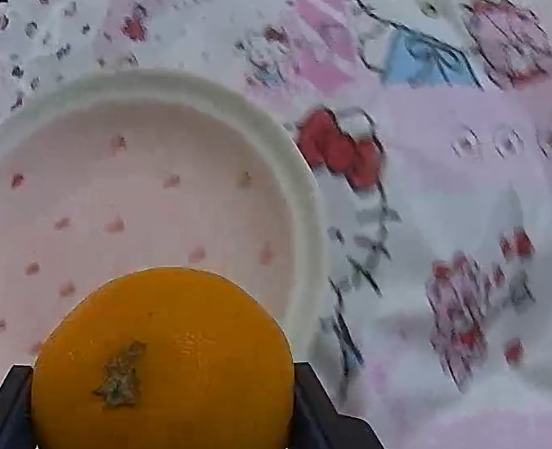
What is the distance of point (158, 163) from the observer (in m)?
0.240

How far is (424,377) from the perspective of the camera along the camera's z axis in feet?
0.624

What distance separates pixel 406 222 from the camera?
0.205 metres

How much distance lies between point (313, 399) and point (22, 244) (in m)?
0.192

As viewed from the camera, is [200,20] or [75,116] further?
[200,20]

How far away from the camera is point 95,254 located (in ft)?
0.746

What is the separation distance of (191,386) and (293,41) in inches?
8.24

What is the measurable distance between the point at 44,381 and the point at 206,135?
0.159 metres

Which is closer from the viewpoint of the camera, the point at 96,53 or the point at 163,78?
the point at 163,78

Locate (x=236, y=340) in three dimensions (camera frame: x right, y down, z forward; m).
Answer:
(-0.007, 0.022, 0.094)

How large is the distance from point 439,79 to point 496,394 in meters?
0.144

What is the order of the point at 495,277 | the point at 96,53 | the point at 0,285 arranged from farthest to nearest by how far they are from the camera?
the point at 96,53 > the point at 0,285 > the point at 495,277

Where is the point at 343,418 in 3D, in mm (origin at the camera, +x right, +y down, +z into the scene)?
(14, 36, 91)

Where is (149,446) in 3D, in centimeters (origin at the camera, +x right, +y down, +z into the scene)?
(-2.2, 4.0, 8.3)

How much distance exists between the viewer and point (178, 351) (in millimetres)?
90

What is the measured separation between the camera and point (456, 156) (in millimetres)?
214

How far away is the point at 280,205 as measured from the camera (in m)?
0.211

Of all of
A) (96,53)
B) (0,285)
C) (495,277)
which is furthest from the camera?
(96,53)

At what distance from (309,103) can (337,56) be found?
3.3cm

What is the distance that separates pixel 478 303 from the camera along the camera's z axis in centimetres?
19.4

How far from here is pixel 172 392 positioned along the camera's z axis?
0.086 metres

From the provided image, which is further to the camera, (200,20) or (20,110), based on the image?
(200,20)

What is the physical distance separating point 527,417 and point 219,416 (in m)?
0.155
